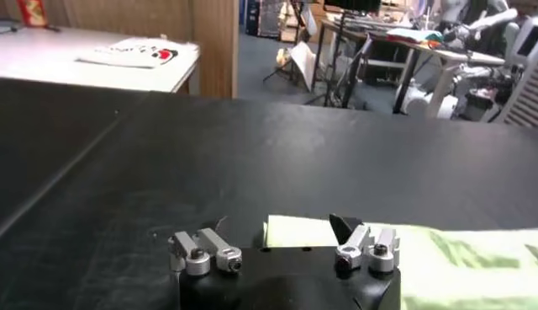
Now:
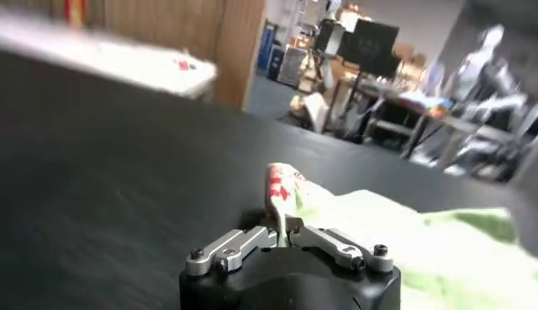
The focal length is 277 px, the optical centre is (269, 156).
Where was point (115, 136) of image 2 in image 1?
[128, 164]
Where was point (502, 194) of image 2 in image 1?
[498, 132]
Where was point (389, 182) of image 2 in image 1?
[390, 147]
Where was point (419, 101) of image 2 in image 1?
[409, 37]
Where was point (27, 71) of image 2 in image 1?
[18, 106]
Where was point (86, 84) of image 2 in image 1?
[79, 107]
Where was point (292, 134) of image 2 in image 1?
[290, 114]
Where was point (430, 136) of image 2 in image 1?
[423, 66]
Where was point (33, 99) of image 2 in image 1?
[38, 141]
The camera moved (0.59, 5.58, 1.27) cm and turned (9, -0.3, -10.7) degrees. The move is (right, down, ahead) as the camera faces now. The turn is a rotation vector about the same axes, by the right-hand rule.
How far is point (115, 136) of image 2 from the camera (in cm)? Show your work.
Same point in image 1: (128, 164)
Lens distortion: small
Corrected for the turn = (128, 164) rotated by (-9, 0.3, 10.7) degrees = (125, 181)
Shift in y = 181 - 136 = 45 px
Pixels from centre = 181 - 156 = 25 px
Depth = (focal length * move down - pixels from centre * move ahead) / shift = (277 * 5.58 - 25 * 1.27) / 45 = (1545.66 - 31.75) / 45 = 1513.91 / 45 = 33.6 cm
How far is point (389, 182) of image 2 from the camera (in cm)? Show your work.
Same point in image 1: (390, 147)
Lens distortion: small
Corrected for the turn = (390, 147) rotated by (-9, 0.3, 10.7) degrees = (389, 214)
Shift in y = 214 - 182 = 32 px
Pixels from centre = 214 - 156 = 58 px
Depth = (focal length * move down - pixels from centre * move ahead) / shift = (277 * 5.58 - 58 * 1.27) / 32 = (1545.66 - 73.66) / 32 = 1472 / 32 = 46.0 cm
